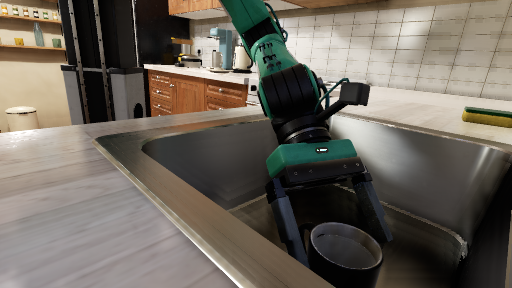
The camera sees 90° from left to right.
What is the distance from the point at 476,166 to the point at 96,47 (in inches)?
35.67

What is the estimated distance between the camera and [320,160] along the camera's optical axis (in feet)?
0.997

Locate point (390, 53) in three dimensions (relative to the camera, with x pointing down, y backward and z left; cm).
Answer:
(-55.4, -155.8, -82.3)

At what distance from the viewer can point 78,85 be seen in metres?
0.717

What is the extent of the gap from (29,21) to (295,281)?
152.14 inches

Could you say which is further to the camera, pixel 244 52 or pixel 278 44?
pixel 244 52

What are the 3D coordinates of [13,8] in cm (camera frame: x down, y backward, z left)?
(-136.0, -255.5, 243.3)

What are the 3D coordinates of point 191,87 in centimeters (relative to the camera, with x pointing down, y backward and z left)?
(-48.4, -217.9, 55.2)

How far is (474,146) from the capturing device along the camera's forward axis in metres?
0.444

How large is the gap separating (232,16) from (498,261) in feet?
2.046

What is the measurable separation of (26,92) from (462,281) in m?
3.922

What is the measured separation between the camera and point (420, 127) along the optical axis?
52.1 centimetres

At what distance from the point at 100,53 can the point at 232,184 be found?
0.532 meters

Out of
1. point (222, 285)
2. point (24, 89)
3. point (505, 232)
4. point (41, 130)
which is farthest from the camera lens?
point (24, 89)

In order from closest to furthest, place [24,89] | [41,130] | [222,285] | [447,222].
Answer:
[222,285] < [41,130] < [447,222] < [24,89]

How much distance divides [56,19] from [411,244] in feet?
12.284

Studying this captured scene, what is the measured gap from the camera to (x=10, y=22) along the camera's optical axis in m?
2.660

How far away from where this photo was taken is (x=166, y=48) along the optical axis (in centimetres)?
285.6

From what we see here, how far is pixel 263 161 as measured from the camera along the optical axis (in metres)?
0.542

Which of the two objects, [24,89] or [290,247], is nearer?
[290,247]

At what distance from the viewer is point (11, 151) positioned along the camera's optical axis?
0.288 meters

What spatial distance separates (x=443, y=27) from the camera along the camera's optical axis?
135.6cm
